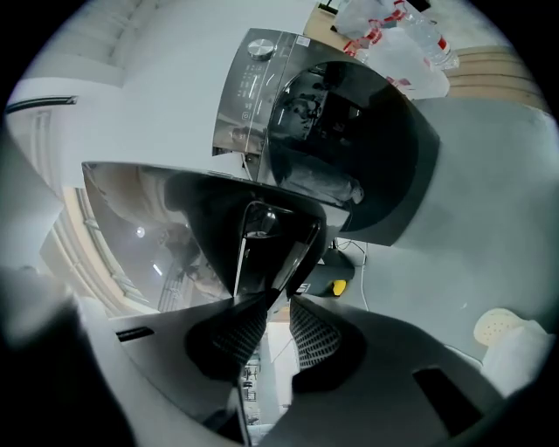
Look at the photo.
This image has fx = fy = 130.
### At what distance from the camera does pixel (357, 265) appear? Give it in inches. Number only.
30.1

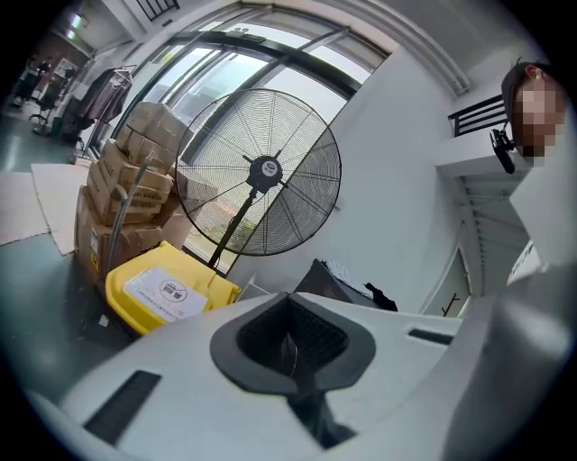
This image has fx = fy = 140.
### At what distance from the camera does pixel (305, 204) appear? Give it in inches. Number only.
27.0

